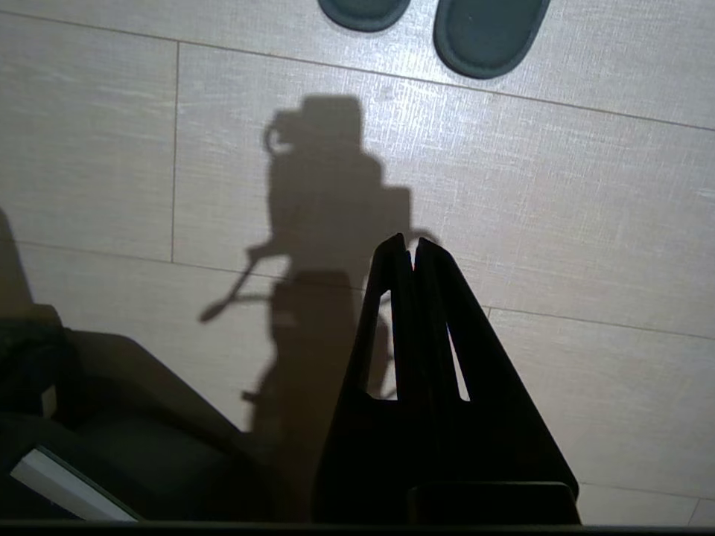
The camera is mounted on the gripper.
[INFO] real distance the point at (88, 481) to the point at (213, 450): 18.5 centimetres.
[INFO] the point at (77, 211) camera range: 45.4 centimetres.
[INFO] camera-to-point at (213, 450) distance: 48.6 centimetres.
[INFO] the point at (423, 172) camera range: 43.5 centimetres.
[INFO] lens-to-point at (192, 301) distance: 48.0 centimetres.
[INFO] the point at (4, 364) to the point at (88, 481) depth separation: 8.9 centimetres.
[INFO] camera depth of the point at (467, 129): 42.1 centimetres.
